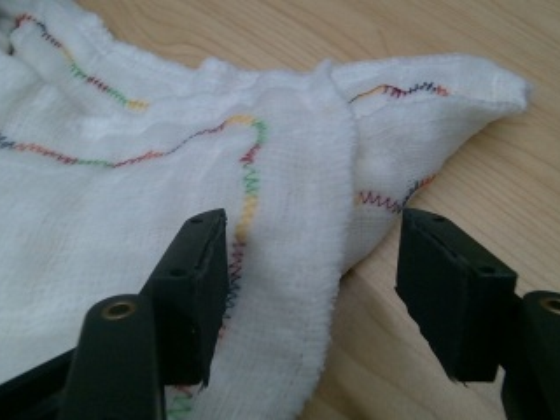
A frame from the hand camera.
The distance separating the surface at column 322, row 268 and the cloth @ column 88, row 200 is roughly 71 millimetres.
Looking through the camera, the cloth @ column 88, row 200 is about 111 millimetres away.
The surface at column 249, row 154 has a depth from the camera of 118 millimetres.
